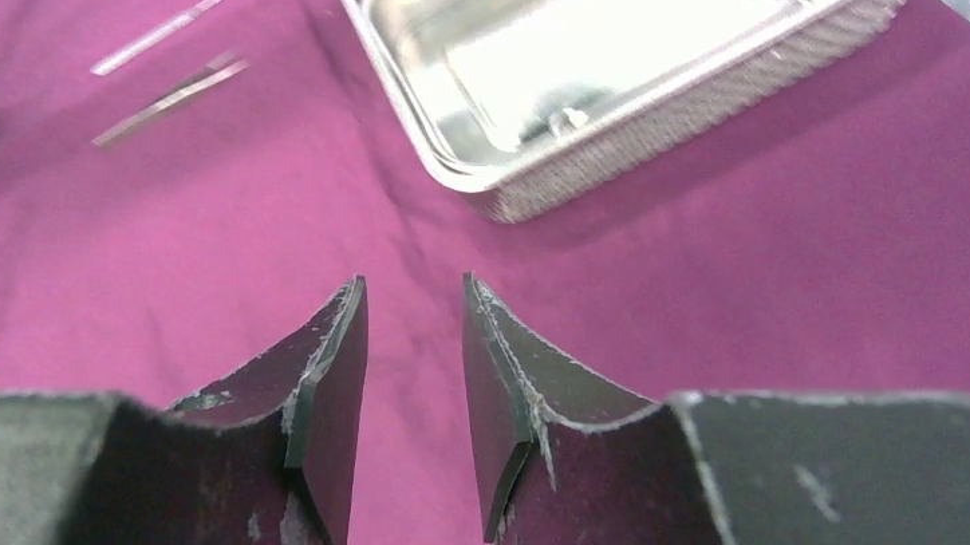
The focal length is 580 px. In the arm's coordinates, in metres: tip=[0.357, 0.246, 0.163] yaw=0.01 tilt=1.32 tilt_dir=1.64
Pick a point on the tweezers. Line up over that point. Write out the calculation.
Tweezers: pixel (227, 66)
Going straight down, the gripper lands at: (495, 384)
Error right in the image: about -0.187 m
Error up in the image: about 0.239 m
Image right, in the arm's axes = (cos(yaw), sin(yaw)) = (cos(0.01), sin(0.01)) = (1.000, 0.010)
Image up, in the arm's axes = (-sin(yaw), cos(yaw)) = (-0.010, 1.000)
Move = error right * image right + error up * image up = -0.187 * (1.000, 0.010) + 0.239 * (-0.010, 1.000) = (-0.189, 0.237) m
New position = tip + move = (0.357, 0.246) + (-0.189, 0.237) = (0.168, 0.483) m
Distance to move = sqrt((-0.189)^2 + 0.237^2) = 0.303 m
Lined up before moving (within 0.02 m)? 0.303 >= 0.02, so no
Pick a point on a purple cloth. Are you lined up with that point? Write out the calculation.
Purple cloth: pixel (775, 263)
Going straight down, the gripper lands at: (495, 384)
Error right in the image: about 0.133 m
Error up in the image: about 0.048 m
Image right, in the arm's axes = (cos(yaw), sin(yaw)) = (cos(0.01), sin(0.01)) = (1.000, 0.010)
Image up, in the arm's axes = (-sin(yaw), cos(yaw)) = (-0.010, 1.000)
Move = error right * image right + error up * image up = 0.133 * (1.000, 0.010) + 0.048 * (-0.010, 1.000) = (0.133, 0.049) m
New position = tip + move = (0.357, 0.246) + (0.133, 0.049) = (0.490, 0.295) m
Distance to move = sqrt(0.133^2 + 0.049^2) = 0.142 m
Lined up (within 0.02 m)? 0.142 >= 0.02, so no
